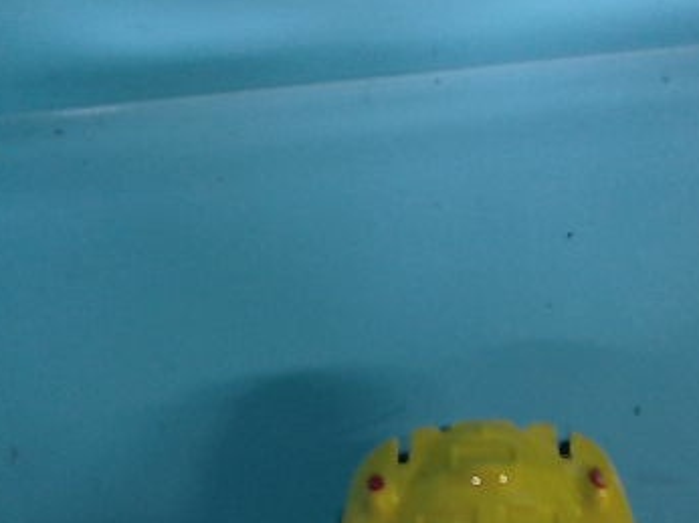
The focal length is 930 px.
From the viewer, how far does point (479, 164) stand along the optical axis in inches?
7.29

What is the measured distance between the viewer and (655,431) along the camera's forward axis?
0.619 feet

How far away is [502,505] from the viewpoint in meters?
0.133

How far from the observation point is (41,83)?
6.70 inches

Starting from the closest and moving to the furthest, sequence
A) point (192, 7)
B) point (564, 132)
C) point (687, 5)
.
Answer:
point (192, 7)
point (687, 5)
point (564, 132)

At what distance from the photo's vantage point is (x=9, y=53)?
150mm

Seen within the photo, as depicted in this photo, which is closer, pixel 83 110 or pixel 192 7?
pixel 192 7

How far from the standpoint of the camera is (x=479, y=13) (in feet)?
0.491

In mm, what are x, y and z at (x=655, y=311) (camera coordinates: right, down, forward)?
(62, 10, 186)

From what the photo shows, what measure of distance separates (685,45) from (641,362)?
64 millimetres

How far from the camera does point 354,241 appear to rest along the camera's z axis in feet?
0.615

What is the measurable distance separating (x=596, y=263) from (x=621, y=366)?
2.2 cm

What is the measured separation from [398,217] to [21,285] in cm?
7.6

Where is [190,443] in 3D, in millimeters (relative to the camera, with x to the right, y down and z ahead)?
(-32, 37, 193)

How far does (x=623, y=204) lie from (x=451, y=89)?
0.041 metres

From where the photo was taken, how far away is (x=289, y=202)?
18.7 cm

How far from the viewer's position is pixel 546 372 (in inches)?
7.41

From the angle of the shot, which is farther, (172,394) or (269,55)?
(172,394)

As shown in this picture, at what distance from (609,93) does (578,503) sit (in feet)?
0.279

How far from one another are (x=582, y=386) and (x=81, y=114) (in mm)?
114

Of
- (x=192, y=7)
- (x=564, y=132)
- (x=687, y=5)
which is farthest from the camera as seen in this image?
(x=564, y=132)

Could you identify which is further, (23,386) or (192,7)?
(23,386)

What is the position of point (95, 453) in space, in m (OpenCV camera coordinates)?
(-0.051, 0.039, 0.193)
